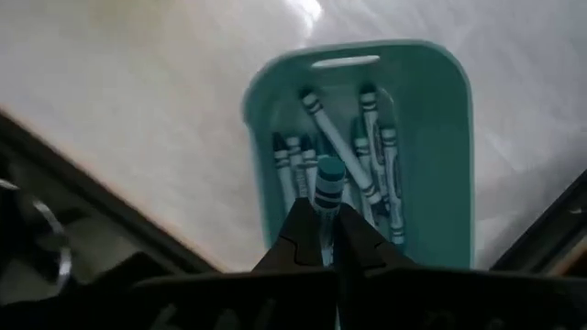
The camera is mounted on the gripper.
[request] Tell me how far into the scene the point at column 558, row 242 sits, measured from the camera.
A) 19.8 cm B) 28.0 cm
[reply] A
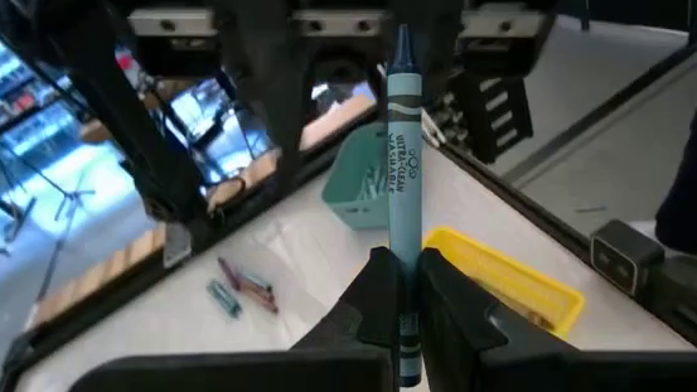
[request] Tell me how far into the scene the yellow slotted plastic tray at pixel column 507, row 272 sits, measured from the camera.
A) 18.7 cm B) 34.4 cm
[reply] B
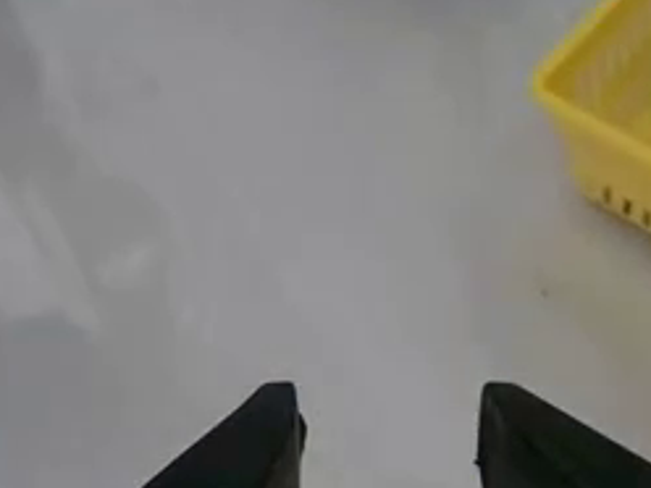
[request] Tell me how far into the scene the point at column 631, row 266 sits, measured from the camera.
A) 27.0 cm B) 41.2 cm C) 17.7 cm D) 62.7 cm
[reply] A
